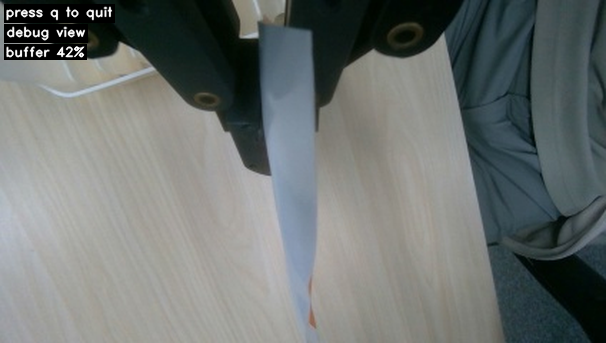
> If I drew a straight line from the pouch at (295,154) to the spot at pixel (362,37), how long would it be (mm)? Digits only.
30
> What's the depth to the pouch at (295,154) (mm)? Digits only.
75
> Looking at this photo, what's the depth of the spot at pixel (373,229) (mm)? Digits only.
329
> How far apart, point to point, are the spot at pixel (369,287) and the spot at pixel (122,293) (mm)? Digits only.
285
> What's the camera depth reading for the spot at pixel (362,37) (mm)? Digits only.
62
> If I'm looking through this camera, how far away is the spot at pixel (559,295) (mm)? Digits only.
433
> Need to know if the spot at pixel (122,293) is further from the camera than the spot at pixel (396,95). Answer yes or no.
yes
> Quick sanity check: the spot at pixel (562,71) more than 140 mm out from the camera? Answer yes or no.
yes
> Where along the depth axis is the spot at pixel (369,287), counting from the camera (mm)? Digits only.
345
